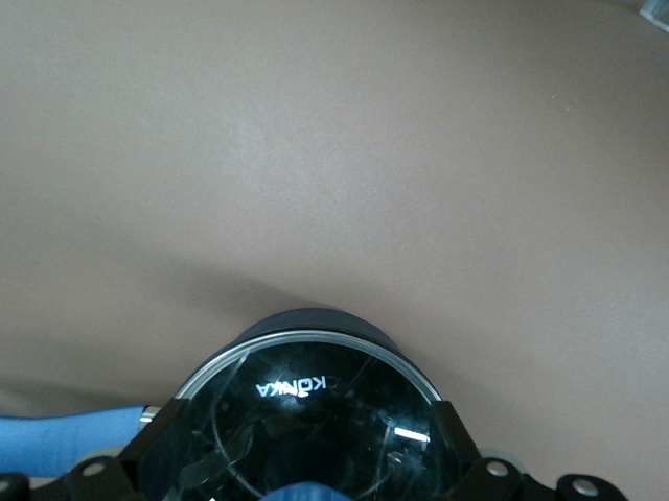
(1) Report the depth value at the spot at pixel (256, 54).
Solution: 0.285 m from the camera.
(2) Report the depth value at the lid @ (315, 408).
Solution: 0.199 m from the camera.
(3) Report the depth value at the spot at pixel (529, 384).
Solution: 0.306 m from the camera.
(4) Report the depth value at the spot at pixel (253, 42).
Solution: 0.284 m from the camera.
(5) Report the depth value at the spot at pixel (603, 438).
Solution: 0.311 m from the camera.
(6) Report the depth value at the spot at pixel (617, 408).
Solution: 0.309 m from the camera.
